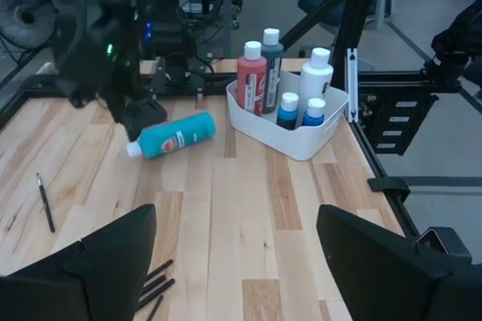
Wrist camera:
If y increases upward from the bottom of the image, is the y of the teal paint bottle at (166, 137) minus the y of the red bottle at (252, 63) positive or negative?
Negative.

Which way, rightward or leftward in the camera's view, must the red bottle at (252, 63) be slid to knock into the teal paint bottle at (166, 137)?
Leftward.

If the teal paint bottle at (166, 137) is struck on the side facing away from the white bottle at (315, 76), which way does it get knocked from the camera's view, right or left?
Right.

